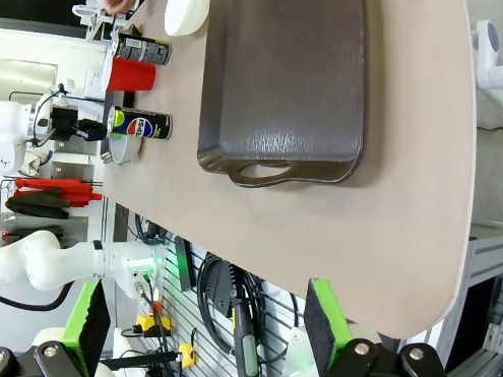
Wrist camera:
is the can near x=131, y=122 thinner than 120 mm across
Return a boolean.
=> true
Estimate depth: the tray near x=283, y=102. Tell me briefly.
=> Around 385 mm.
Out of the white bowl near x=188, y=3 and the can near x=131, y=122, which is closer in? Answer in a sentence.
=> The white bowl is nearer the lens.
